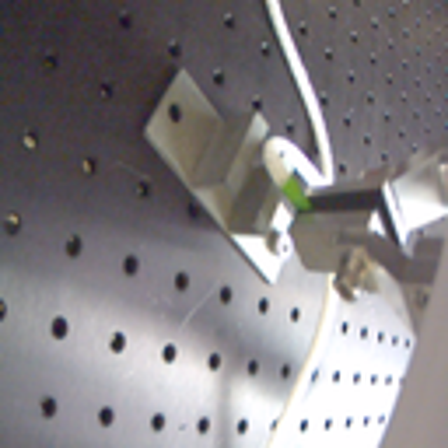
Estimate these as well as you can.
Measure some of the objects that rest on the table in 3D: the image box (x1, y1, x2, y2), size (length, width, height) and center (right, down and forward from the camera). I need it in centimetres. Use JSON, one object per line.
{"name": "silver metal bracket", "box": [144, 70, 294, 284], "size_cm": [8.6, 3.1, 2.8], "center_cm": [0.9, -1.4, 15.9]}

